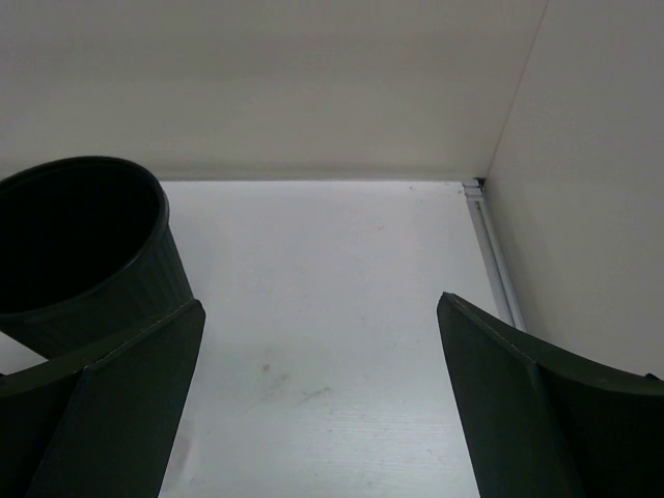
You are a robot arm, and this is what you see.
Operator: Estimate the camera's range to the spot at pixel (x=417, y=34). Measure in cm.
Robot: 67.6
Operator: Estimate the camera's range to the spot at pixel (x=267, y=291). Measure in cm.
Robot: 70.9
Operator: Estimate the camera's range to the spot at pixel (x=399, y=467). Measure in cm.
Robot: 53.1
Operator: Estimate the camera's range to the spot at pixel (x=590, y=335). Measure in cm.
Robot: 55.0
